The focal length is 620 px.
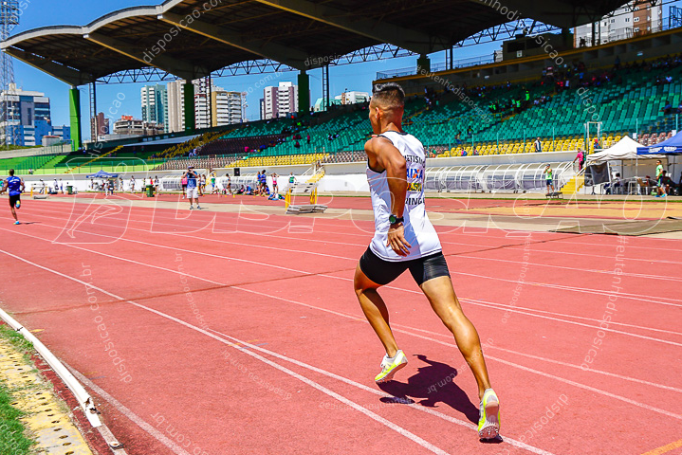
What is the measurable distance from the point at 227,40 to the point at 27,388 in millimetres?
54506

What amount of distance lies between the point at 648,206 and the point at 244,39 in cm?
4447

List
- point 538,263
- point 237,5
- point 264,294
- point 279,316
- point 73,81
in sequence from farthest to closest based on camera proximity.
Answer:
1. point 73,81
2. point 237,5
3. point 538,263
4. point 264,294
5. point 279,316

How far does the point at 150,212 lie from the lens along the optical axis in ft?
93.5

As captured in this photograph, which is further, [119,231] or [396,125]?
[119,231]

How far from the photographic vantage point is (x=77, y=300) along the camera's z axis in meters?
8.48

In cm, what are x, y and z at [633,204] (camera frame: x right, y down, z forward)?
(1149, -91, 2420)

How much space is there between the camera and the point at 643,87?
1438 inches

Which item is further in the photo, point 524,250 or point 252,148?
point 252,148

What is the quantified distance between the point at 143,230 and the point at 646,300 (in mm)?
15533

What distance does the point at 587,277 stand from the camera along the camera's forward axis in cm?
907

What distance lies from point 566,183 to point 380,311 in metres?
29.7

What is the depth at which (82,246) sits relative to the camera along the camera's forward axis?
49.8ft

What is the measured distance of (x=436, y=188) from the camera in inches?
1501

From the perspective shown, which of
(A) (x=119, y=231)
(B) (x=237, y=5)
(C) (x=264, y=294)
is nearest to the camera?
(C) (x=264, y=294)

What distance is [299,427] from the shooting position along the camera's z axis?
12.9ft

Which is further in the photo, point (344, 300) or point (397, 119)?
point (344, 300)

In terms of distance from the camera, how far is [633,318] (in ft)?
21.4

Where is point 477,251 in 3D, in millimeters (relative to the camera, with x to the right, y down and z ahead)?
(2692, 478, 12173)

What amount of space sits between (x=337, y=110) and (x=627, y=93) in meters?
30.9

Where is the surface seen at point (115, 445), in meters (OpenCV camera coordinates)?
(-1.33, 1.29, 3.68)

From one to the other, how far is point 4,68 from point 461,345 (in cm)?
8903

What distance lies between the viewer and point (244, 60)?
66.9 meters
